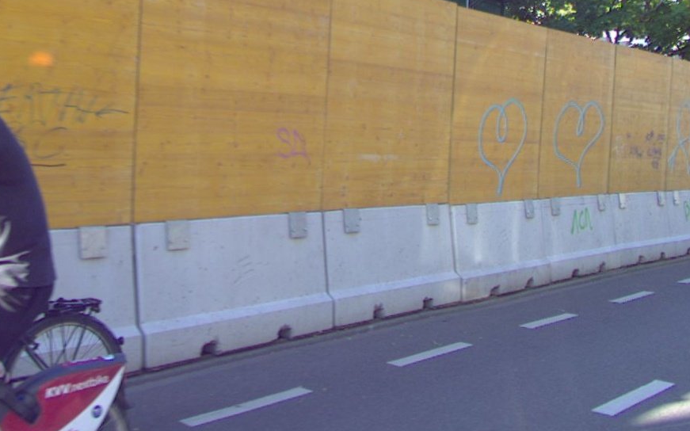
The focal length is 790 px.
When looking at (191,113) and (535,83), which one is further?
(535,83)

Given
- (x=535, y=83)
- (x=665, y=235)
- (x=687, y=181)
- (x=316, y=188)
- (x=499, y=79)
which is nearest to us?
(x=316, y=188)

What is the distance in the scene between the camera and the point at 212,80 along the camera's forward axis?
5827 millimetres

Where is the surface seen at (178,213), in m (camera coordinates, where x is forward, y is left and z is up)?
(5.72, 1.23, 0.01)

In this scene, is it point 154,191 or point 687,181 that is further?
point 687,181

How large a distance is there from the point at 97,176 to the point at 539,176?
20.5 ft

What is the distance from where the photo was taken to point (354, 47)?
23.1 ft

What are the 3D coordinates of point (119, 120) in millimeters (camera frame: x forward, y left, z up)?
(5253, 1558, 630)

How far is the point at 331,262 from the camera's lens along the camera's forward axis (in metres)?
7.04

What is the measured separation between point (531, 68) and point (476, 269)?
252 centimetres

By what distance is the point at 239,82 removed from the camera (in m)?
6.06

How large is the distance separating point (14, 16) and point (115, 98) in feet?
2.97

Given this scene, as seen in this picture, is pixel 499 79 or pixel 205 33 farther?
pixel 499 79

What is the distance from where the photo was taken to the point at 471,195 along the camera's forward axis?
8.82m

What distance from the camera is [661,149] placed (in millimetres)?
12838

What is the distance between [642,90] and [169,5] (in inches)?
337

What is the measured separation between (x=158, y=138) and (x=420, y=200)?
3301 millimetres

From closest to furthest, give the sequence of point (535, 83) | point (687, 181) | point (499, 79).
1. point (499, 79)
2. point (535, 83)
3. point (687, 181)

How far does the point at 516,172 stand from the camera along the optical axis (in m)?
9.57

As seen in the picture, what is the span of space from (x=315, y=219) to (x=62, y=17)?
2.87 meters

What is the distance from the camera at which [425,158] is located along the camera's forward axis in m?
8.08

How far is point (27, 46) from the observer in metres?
4.66

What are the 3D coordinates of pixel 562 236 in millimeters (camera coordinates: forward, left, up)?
(10408, -2643, -224)
